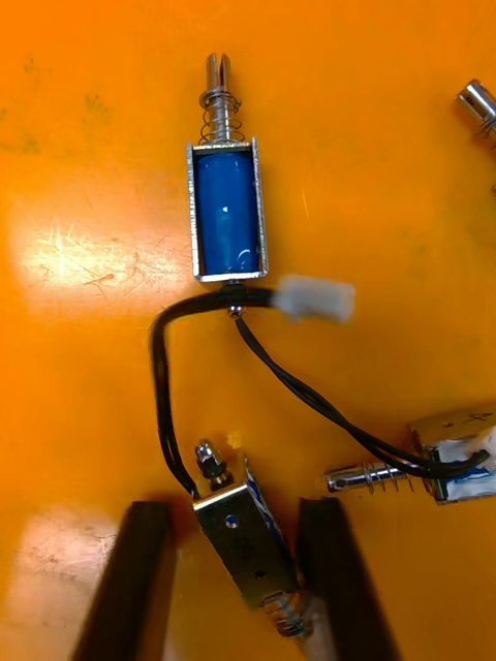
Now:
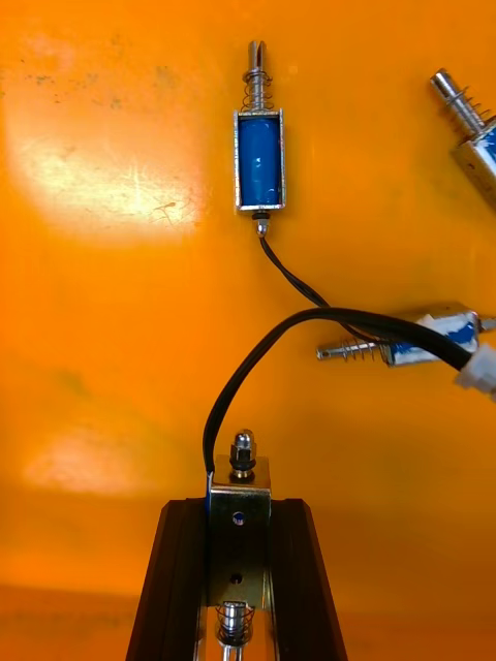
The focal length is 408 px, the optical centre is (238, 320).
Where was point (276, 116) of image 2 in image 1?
[247, 148]
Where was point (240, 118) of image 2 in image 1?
[195, 153]
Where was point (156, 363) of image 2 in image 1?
[94, 502]
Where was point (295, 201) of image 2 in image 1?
[280, 267]
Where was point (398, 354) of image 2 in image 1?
[451, 485]
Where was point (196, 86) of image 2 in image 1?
[139, 119]
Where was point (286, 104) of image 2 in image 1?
[263, 137]
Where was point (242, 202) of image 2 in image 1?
[204, 271]
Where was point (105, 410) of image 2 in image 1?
[21, 576]
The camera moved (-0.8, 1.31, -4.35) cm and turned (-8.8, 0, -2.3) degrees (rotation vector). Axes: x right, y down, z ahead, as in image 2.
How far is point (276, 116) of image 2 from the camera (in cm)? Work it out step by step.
Same point in image 1: (247, 148)
Lens distortion: small
Corrected for the turn = (247, 148) rotated by (8.8, 0, 2.3) degrees = (257, 69)
Shift in y = 69 − 116 = -47 px
Pixels from centre = 69 − 320 = -251 px
Depth = (focal length × move down − pixels from centre × move ahead) ÷ shift = (408 × 1.31 − (-251) × (-4.35)) ÷ (-47) = (534.48 − 1091.85) ÷ (-47) = -557.37 ÷ (-47) = 11.9 cm
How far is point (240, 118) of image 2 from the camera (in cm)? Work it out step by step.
Same point in image 1: (195, 153)
Lens distortion: small
Corrected for the turn = (195, 153) rotated by (8.8, 0, 2.3) degrees = (200, 72)
Shift in y = 72 − 118 = -46 px
Pixels from centre = 72 − 320 = -248 px
Depth = (focal length × move down − pixels from centre × move ahead) ÷ shift = (408 × 1.31 − (-248) × (-4.35)) ÷ (-46) = (534.48 − 1078.8) ÷ (-46) = -544.32 ÷ (-46) = 11.8 cm
